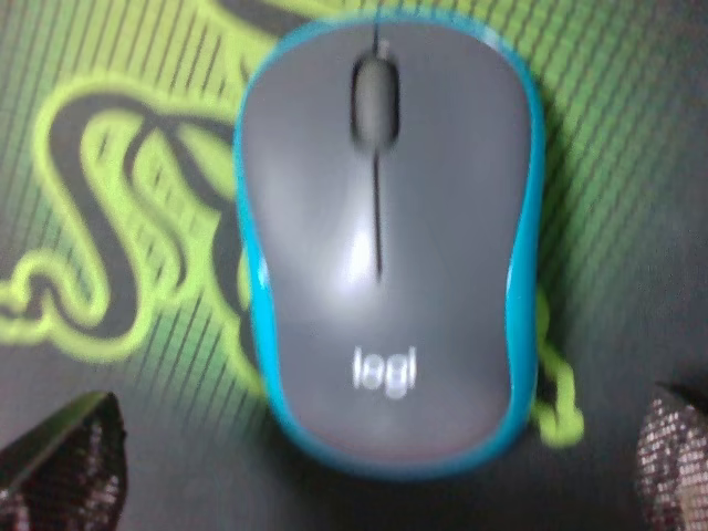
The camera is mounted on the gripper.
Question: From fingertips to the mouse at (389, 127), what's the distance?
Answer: about 2.2 inches

